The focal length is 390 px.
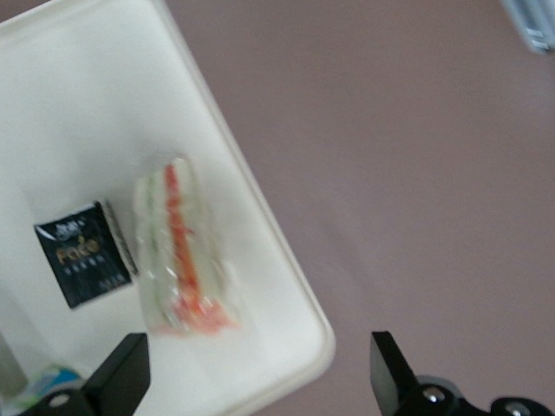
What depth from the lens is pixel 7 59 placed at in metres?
0.330

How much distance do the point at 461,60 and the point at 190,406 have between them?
39.8 cm

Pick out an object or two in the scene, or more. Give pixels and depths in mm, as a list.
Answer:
- tray (50, 110): 333 mm
- sandwich (178, 253): 299 mm
- small black pack (86, 253): 311 mm

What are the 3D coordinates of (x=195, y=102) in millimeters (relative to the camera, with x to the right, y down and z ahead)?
(-71, -92, 341)

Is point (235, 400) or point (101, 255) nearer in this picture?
point (101, 255)

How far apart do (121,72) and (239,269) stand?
197 mm

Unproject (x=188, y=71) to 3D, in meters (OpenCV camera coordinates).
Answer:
(-0.077, -0.118, 0.340)

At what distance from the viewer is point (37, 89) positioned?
1.090ft

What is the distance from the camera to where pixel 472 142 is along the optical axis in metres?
0.358

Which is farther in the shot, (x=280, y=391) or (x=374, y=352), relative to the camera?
(x=280, y=391)

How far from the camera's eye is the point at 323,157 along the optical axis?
0.350 metres

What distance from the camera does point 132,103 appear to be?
0.337 m

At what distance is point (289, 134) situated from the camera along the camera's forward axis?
348 millimetres

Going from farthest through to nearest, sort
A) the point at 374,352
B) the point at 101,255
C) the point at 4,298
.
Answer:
the point at 4,298, the point at 101,255, the point at 374,352

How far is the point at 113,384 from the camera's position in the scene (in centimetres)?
11.4

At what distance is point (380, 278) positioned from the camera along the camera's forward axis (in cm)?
35.7

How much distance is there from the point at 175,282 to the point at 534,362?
34.2 cm

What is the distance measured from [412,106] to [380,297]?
177 mm
